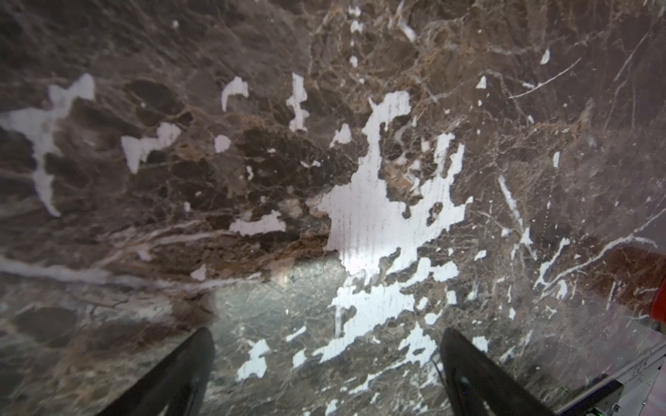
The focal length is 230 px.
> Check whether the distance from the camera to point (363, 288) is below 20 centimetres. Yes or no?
yes
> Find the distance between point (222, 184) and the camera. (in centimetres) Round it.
9 centimetres
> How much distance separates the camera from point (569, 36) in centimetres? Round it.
14 centimetres
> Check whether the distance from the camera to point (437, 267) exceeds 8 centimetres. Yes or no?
yes
